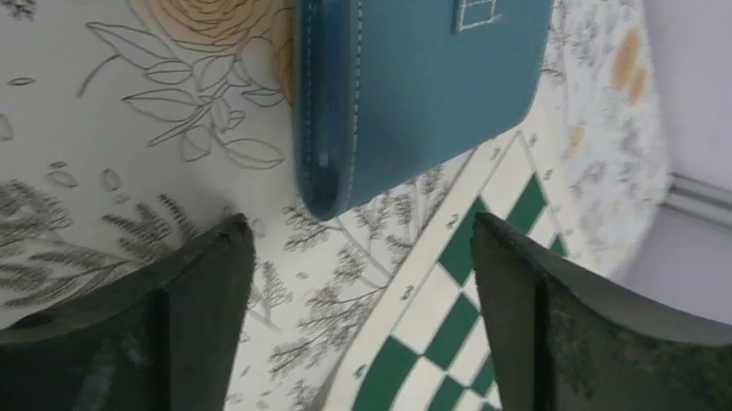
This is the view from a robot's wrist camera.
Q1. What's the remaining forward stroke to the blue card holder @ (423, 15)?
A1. roughly 4.0 centimeters

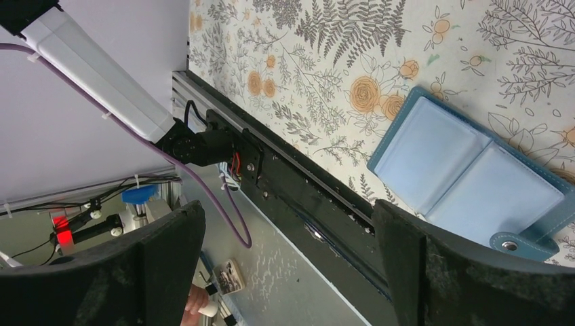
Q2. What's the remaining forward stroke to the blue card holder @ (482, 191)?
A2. roughly 5.6 centimeters

